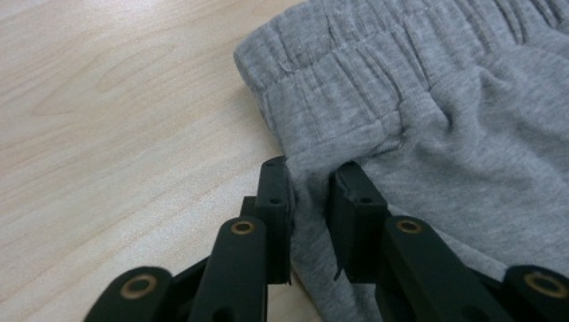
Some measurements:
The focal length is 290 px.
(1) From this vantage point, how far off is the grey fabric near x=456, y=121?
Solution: 86 mm.
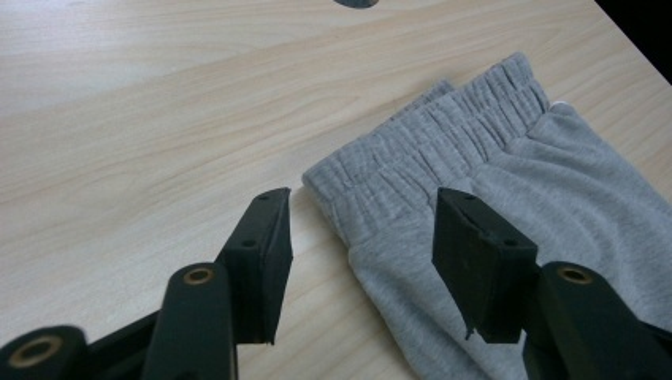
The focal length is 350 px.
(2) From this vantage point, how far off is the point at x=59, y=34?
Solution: 178 mm.
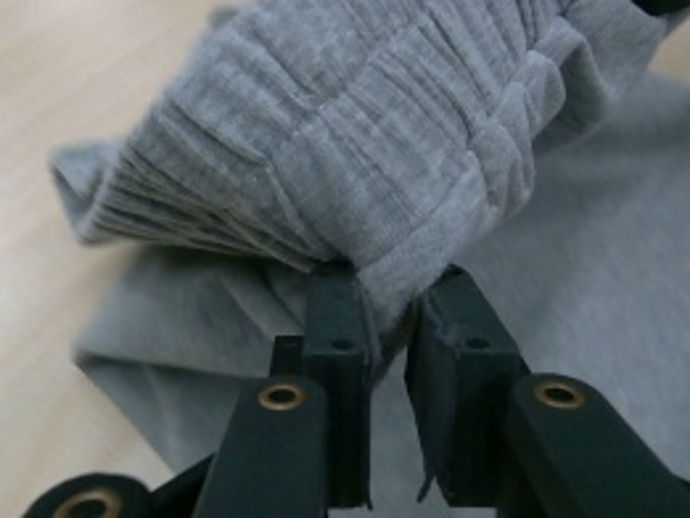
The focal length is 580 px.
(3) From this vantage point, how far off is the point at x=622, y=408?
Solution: 173 mm.
